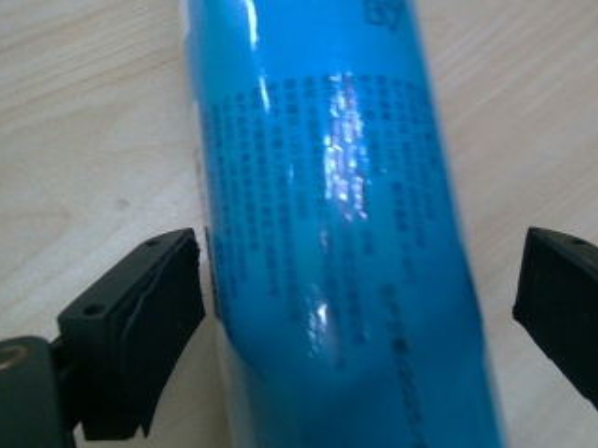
Checking: how far is the spot at x=309, y=333 from my camera right now?
Answer: Roughly 67 mm.
Which object has the greater depth, the spot at x=45, y=62 or the tube at x=335, y=208?
Answer: The spot at x=45, y=62.
If you measured from the camera, would the spot at x=172, y=430 or the spot at x=481, y=139 be closer?
Answer: The spot at x=172, y=430.
Tell me how far into the scene the spot at x=135, y=51 sits, measured from the camera.
Answer: Roughly 130 mm.
Please tell me the depth of the spot at x=129, y=376 as seen from the camera.
Answer: Roughly 65 mm.
Depth estimate for the spot at x=204, y=73, please.
Answer: Roughly 82 mm.
Next, the distance between the spot at x=135, y=51 and the spot at x=204, y=73.
Answer: Roughly 63 mm.
